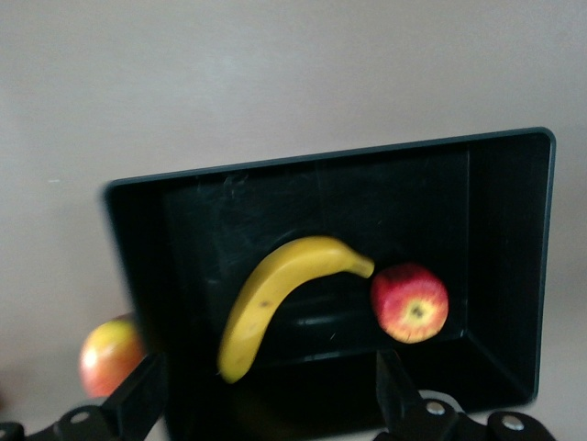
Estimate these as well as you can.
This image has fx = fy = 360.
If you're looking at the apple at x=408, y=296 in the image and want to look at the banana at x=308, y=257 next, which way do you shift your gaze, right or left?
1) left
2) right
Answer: 1
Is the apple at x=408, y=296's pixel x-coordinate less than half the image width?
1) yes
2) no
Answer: 2
